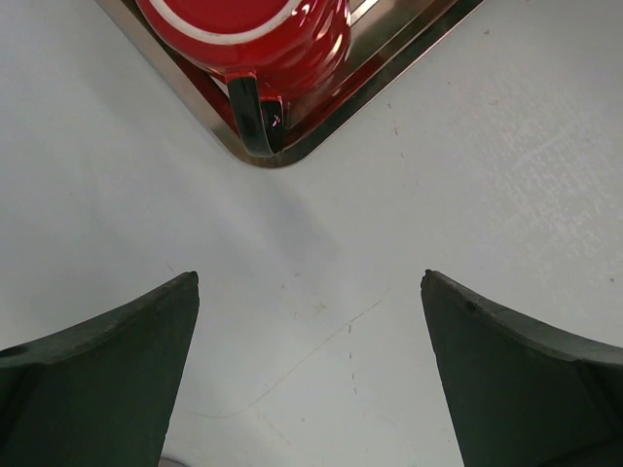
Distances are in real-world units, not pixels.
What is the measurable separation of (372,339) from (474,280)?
0.075m

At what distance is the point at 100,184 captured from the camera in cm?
24.4

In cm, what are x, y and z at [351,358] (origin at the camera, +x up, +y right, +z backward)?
(-8.1, 2.5, -25.4)

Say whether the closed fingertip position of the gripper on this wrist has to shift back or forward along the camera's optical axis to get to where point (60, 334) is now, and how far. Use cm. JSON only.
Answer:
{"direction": "back", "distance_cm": 6.0}

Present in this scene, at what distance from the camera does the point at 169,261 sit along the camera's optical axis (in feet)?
0.822

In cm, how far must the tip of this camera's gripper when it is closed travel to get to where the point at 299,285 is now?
9.9

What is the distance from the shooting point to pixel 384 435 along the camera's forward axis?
263 mm

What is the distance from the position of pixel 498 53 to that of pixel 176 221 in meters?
0.216

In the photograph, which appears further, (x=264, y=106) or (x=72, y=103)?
(x=72, y=103)

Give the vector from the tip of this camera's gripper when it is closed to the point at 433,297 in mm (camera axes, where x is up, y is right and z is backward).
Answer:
(-4, 44, 14)

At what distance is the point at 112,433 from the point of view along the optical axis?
86 millimetres

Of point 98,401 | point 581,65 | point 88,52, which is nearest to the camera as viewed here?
point 98,401

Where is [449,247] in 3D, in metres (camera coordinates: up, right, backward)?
(-0.007, 0.083, -0.234)

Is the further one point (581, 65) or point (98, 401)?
point (581, 65)

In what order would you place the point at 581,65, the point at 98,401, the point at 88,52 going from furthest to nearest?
the point at 88,52, the point at 581,65, the point at 98,401

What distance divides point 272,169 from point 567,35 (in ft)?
0.591

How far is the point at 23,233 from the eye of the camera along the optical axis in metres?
0.255

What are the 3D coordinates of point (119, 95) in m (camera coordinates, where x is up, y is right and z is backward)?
(0.087, -0.121, -0.233)

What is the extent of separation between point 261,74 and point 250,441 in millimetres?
244

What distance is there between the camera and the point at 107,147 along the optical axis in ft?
0.785

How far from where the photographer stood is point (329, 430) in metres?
0.266

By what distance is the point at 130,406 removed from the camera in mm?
95

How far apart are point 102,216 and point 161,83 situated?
9.4cm

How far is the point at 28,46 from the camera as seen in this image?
0.759 feet

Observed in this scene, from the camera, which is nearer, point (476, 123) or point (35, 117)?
point (476, 123)

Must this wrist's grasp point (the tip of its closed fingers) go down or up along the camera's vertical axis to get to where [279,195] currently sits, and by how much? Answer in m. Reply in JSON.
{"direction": "up", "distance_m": 0.043}

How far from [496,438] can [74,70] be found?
282 mm
